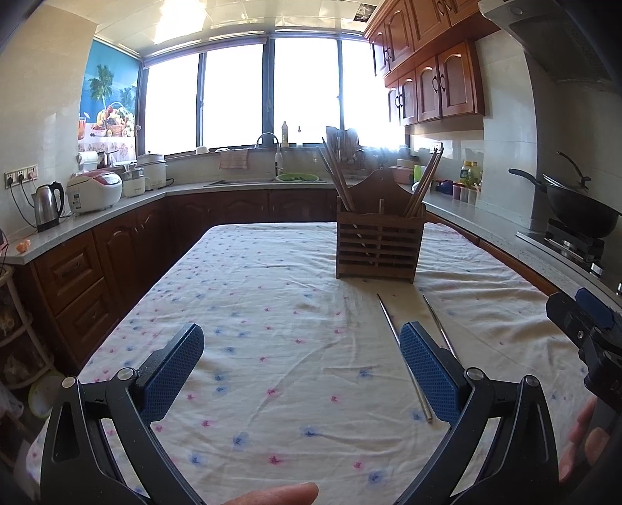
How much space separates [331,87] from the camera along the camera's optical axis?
71.14 inches

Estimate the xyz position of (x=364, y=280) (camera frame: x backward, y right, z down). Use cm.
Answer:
(-40.0, 11.1, 4.3)

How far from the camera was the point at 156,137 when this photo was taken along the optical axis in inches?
74.24

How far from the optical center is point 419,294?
352mm

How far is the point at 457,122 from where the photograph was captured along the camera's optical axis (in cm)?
100.3

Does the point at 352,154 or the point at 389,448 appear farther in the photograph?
the point at 352,154

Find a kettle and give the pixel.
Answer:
(46, 206)

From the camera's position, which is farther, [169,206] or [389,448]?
[169,206]

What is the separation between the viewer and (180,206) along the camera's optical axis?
4.739 ft

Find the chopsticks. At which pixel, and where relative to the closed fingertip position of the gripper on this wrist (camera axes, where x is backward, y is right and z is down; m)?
(390, 322), offset (-0.160, 0.120, 0.053)

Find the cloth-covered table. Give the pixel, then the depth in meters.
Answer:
(272, 310), 0.322 meters

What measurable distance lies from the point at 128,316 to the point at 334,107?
2.220m

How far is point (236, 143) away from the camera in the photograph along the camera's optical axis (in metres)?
1.989

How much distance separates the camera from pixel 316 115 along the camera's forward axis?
74.91 inches

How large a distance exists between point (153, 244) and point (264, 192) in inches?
30.46

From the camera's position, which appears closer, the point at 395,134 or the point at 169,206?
the point at 169,206

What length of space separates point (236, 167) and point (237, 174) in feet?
0.198

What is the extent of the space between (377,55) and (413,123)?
0.792 metres

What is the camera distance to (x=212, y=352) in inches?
9.47

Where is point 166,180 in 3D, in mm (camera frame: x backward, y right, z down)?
(-1808, -1161, -653)

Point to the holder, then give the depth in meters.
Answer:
(379, 248), 0.380 meters
